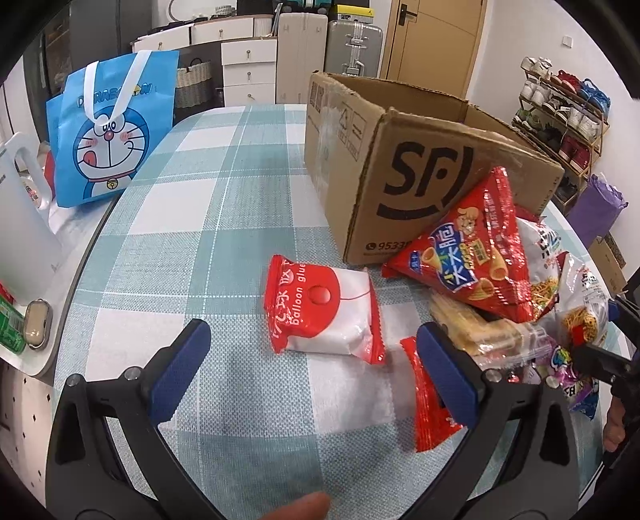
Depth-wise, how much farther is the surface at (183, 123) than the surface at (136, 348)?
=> 265 millimeters
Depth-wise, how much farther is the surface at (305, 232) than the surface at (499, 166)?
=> 98 millimeters
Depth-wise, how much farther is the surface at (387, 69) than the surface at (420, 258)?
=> 1884 millimeters
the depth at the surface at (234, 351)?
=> 149 millimeters
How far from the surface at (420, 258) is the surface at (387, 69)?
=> 2833 millimeters
